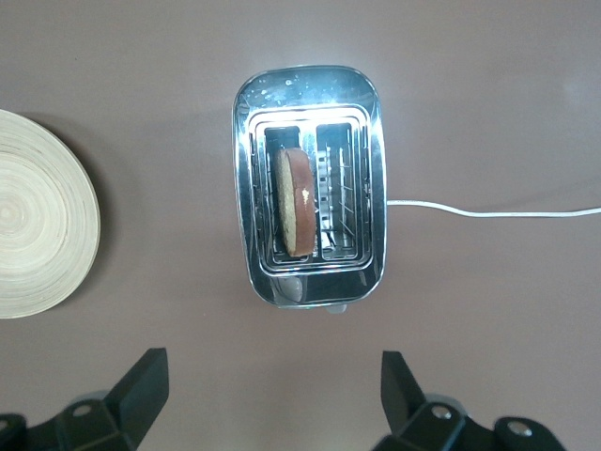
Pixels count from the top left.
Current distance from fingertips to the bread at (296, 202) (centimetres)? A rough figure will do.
Approx. 17 centimetres
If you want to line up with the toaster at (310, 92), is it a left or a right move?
Right
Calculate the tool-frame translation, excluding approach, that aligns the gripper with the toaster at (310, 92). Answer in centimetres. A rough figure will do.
2 centimetres to the right / 17 centimetres up
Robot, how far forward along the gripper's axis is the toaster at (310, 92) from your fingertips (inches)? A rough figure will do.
Approx. 8 inches
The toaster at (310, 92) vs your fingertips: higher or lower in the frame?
Higher
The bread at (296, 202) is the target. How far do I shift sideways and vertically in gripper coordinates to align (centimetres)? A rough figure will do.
1 centimetre to the right / 6 centimetres up
